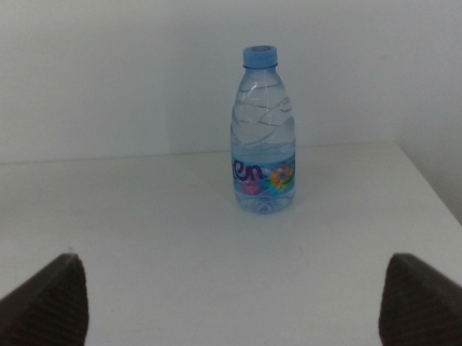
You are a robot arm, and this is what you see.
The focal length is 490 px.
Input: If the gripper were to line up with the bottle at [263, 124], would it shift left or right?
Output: Right.
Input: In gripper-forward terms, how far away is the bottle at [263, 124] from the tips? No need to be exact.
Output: 35 cm.
